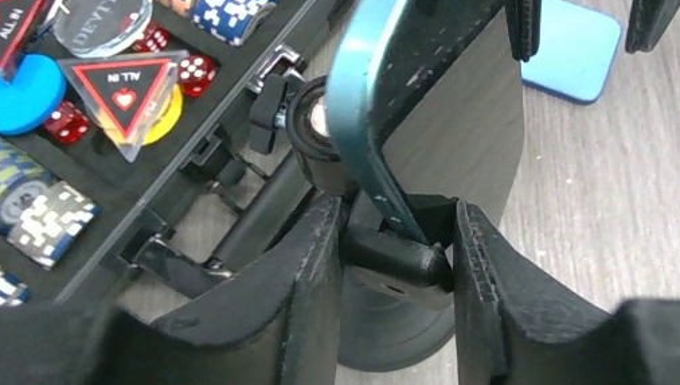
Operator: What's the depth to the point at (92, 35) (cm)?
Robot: About 34.9 cm.
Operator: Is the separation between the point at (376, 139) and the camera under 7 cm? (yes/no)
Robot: No.
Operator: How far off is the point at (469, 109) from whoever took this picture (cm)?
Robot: About 13.6 cm.
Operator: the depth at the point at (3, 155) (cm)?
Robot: About 32.9 cm.
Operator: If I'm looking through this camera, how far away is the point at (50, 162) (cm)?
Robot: About 33.8 cm.
